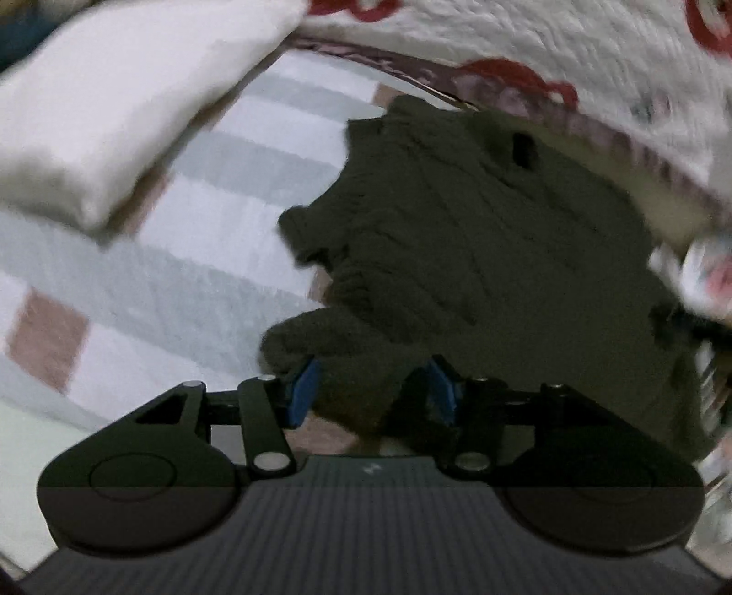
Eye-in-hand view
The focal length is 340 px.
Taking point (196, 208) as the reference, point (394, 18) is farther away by 12.8 centimeters.
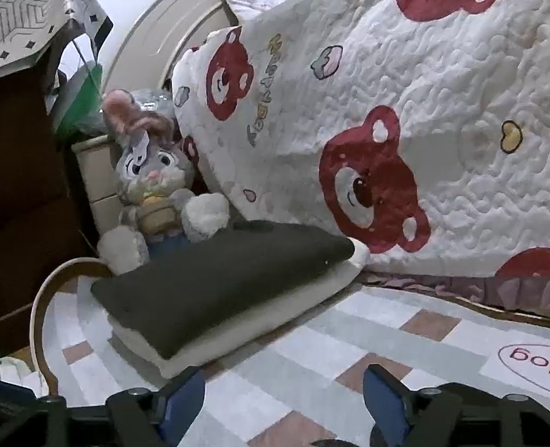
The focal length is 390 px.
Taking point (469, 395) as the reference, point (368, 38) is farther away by 22.9 centimeters.
